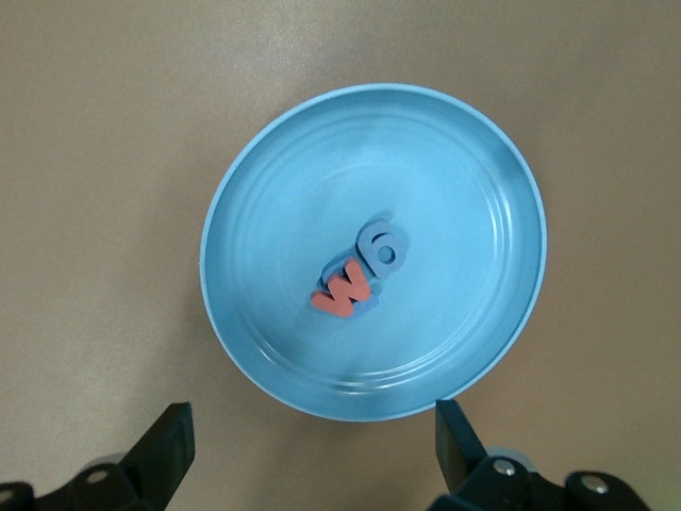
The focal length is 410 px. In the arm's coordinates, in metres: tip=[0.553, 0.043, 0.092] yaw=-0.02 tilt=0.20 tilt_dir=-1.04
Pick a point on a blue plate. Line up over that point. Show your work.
Blue plate: at (458, 202)
Spot straight below the gripper: (306, 311)
Gap right in the picture ≈ 0.092 m
Gap up in the picture ≈ 0.065 m
Picture right, in the arm's axes = (cos(yaw), sin(yaw)) = (cos(-0.02), sin(-0.02)) = (1.000, -0.020)
Picture up, in the arm's axes = (-sin(yaw), cos(yaw)) = (0.020, 1.000)
Move = gap right · picture right + gap up · picture up = 0.092 · (1.000, -0.020) + 0.065 · (0.020, 1.000) = (0.093, 0.063) m
Target = tip + move = (0.553, 0.043) + (0.093, 0.063) = (0.646, 0.106) m
Distance to move = √(0.093² + 0.063²) = 0.112 m
Lined up before the move (within 0.02 m)? 0.112 ≥ 0.02, so no
